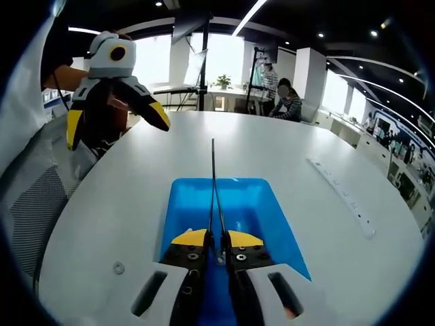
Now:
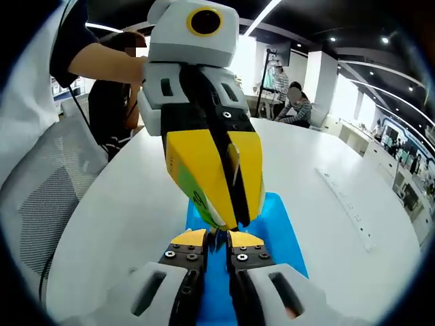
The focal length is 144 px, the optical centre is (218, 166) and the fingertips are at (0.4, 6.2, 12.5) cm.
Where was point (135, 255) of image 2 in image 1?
[123, 251]
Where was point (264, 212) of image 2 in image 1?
[253, 200]
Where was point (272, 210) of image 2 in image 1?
[261, 198]
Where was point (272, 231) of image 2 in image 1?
[264, 221]
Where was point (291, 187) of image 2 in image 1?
[283, 177]
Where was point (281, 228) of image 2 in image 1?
[274, 219]
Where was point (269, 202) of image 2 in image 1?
[257, 189]
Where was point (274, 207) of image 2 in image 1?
[264, 195]
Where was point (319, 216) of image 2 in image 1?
[313, 204]
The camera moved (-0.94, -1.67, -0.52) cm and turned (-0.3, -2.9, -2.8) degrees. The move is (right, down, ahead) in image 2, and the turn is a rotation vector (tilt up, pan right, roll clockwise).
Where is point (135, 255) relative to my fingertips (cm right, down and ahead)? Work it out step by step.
In image 1: (123, 251)
Lens distortion: too large to triangulate
Estimated depth: about 13.6 cm
Right of the camera: about -10.7 cm
Down from the camera: about 11.7 cm
From the fingertips = (right, down, depth) - fingertips = (-10.7, 11.7, 13.6) - (0.4, 6.2, 12.5) = (-11.1, 5.5, 1.1) cm
Between the fingers? no
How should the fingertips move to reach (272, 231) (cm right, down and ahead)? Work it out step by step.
In image 1: (264, 221)
Lens distortion: too large to triangulate
Estimated depth: about 17.5 cm
Right of the camera: about 7.6 cm
Down from the camera: about 9.1 cm
From the fingertips = (right, down, depth) - fingertips = (7.6, 9.1, 17.5) - (0.4, 6.2, 12.5) = (7.2, 2.9, 5.0) cm
Between the fingers? no
